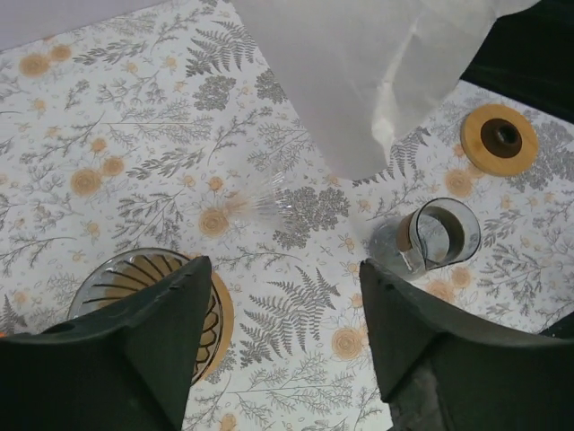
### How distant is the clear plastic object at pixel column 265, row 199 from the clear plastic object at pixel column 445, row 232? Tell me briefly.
The distance is about 23.5 centimeters.

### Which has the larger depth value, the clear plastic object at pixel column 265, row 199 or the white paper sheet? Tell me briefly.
The clear plastic object is deeper.

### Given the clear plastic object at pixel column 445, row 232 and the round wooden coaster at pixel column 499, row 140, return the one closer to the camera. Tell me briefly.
The clear plastic object, I think.

